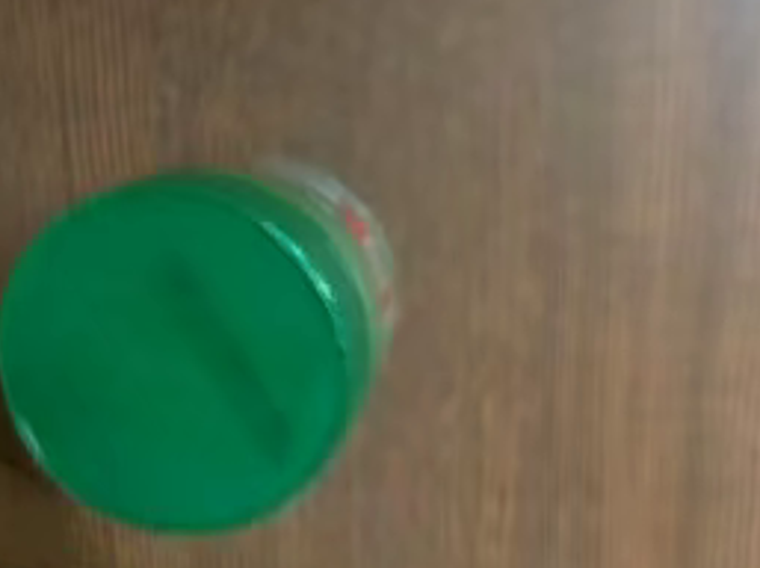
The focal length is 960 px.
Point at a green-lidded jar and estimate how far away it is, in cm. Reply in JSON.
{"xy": [193, 329], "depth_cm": 17.2}
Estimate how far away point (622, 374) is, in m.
0.255
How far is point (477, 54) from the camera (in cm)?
23.2
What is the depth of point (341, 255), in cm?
18.6
